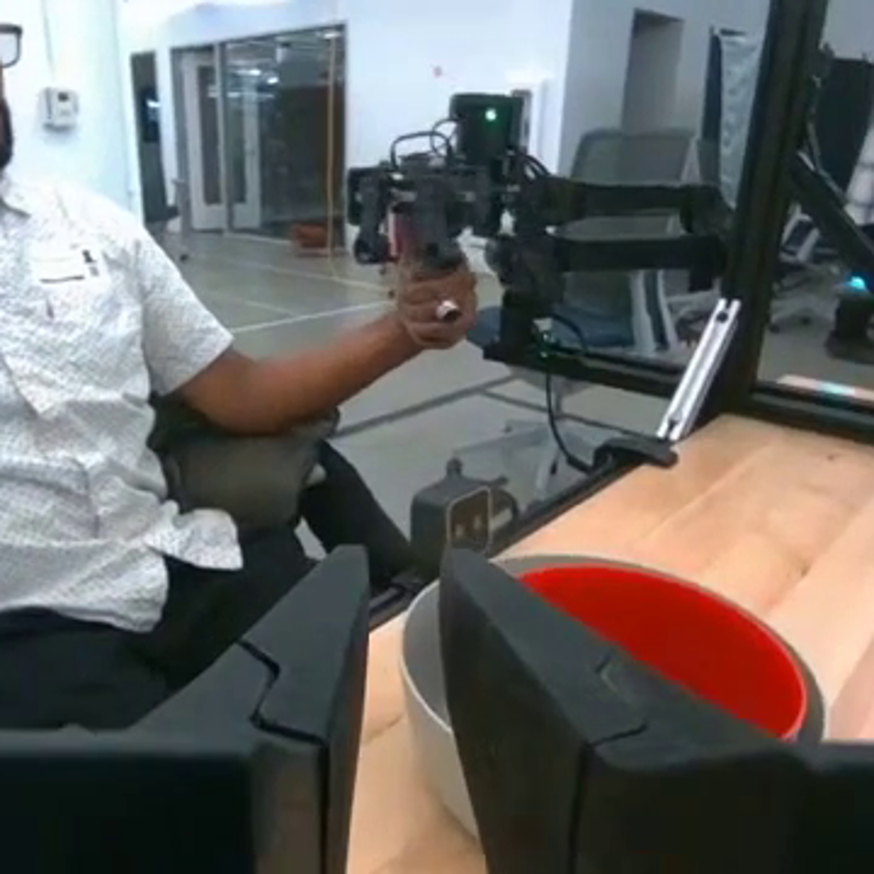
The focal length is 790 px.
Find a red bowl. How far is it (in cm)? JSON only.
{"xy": [693, 634], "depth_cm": 33.1}
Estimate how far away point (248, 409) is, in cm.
89.3
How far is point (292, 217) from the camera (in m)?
5.189
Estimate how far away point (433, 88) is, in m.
4.672
